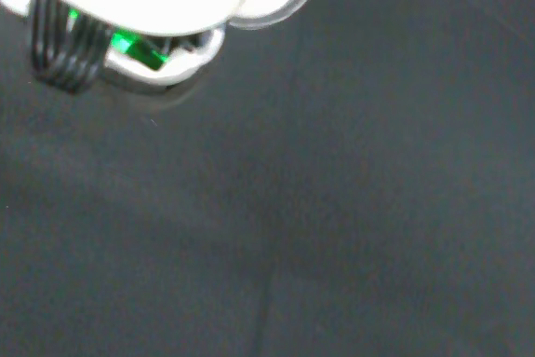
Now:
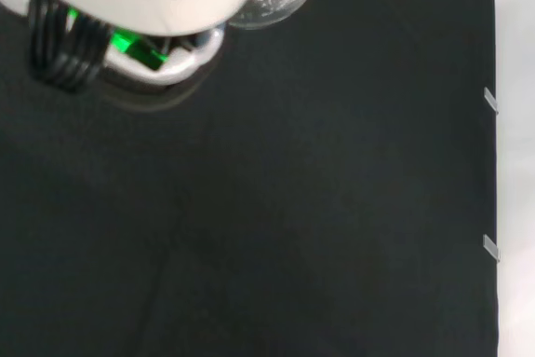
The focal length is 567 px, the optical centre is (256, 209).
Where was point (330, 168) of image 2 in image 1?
[423, 161]
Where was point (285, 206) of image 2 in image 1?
[381, 208]
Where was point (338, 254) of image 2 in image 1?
[451, 247]
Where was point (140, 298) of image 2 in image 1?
[250, 323]
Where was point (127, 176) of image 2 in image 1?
[215, 207]
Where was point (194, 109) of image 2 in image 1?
[269, 131]
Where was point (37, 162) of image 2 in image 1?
[130, 210]
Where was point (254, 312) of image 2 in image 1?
[371, 321]
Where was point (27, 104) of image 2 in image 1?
[112, 159]
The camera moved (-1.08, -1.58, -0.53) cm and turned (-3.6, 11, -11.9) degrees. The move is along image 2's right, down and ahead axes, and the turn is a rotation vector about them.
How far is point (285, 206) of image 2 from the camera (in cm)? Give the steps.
In image 1: (381, 208)
Lens distortion: small
Without the rotation = (381, 208) rotated by (3.6, -11, 11.9) degrees = (272, 187)
Disparity in y = 187 − 206 = -19 px
Pixels from centre = 187 − 209 = -22 px
Depth = (focal length × move down − pixels from centre × move ahead) ÷ disparity = (567 × (-1.58) − (-22) × (-0.53)) ÷ (-19) = (-895.86 − 11.66) ÷ (-19) = -907.52 ÷ (-19) = 47.8 cm
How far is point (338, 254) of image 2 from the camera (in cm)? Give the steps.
In image 1: (451, 247)
Lens distortion: small
Without the rotation = (451, 247) rotated by (3.6, -11, 11.9) degrees = (328, 237)
Disparity in y = 237 − 254 = -17 px
Pixels from centre = 237 − 209 = 28 px
Depth = (focal length × move down − pixels from centre × move ahead) ÷ disparity = (567 × (-1.58) − 28 × (-0.53)) ÷ (-17) = (-895.86 − (-14.84)) ÷ (-17) = -881.02 ÷ (-17) = 51.8 cm
